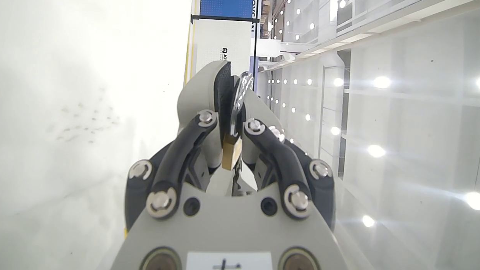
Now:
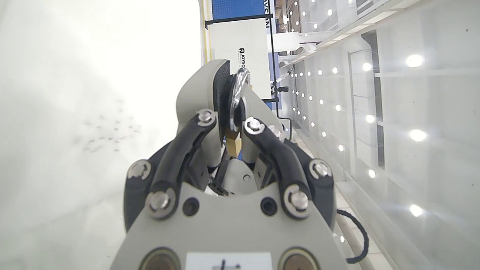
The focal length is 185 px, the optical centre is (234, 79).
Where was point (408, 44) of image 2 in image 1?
[378, 67]
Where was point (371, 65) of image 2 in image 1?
[342, 81]
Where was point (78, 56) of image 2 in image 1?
[63, 37]
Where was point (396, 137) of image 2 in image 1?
[357, 150]
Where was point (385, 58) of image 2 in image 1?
[356, 76]
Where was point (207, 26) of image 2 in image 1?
[193, 20]
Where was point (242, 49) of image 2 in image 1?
[225, 49]
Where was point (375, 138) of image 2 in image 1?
[338, 149]
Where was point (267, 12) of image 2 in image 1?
[254, 16]
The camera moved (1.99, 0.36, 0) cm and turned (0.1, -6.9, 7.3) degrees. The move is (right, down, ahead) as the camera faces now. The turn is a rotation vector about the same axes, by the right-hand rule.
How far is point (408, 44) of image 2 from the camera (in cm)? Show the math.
Same point in image 1: (378, 67)
Lens distortion: too large to triangulate
Estimated depth ≈ 366.7 cm
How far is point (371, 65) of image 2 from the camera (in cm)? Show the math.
Same point in image 1: (342, 81)
Lens distortion: small
Without the rotation = (342, 81) rotated by (-0.1, 6.9, -7.3) degrees = (374, 65)
Parallax in x = 374 - 371 = 3 px, too small to triangulate
Estimated depth ≈ 453.7 cm
